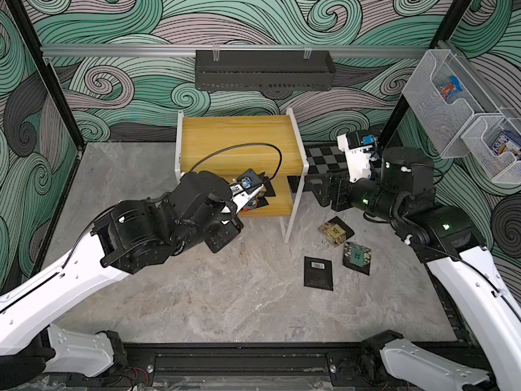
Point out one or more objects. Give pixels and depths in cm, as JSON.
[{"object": "oolong tea bag on shelf top", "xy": [333, 233], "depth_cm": 97.6}, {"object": "jasmine tea bag", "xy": [357, 257], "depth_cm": 92.9}, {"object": "black tea bag with barcode", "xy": [318, 272], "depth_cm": 90.4}]
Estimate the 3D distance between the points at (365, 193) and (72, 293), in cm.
47.7
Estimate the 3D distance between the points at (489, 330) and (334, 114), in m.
0.885
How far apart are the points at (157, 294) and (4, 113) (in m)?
0.633
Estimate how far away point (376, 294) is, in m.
0.867
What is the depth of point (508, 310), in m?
0.396
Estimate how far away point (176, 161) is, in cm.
70.1
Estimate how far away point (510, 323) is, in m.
0.390
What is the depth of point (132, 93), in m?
1.121
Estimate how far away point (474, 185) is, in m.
0.839
